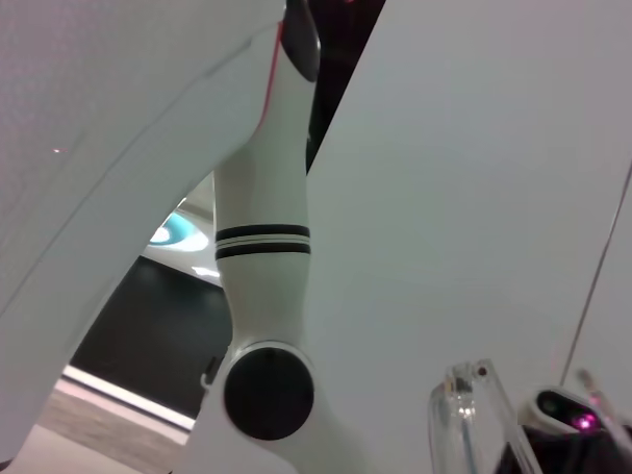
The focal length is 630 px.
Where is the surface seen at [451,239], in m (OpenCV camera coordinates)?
(0.151, 0.002, 0.701)

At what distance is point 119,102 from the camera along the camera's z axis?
223 millimetres

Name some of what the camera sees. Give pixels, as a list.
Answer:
- clear glasses (474, 430)

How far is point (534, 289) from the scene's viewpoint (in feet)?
2.246

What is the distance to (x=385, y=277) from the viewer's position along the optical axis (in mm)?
694

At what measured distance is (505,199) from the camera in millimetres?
709

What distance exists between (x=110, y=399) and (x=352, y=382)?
2.435 m

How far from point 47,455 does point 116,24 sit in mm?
2318

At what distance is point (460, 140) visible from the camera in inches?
28.67

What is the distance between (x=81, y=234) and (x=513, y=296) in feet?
1.788

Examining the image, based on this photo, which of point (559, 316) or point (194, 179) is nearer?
point (194, 179)

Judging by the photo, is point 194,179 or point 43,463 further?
point 43,463

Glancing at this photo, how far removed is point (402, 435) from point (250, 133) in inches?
16.68

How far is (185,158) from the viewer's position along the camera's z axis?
285 millimetres

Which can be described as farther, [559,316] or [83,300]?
[559,316]

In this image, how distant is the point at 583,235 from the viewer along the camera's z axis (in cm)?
69.6

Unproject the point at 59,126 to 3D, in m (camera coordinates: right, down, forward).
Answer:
(-0.080, -0.035, 0.201)

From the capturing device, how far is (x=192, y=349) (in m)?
3.073
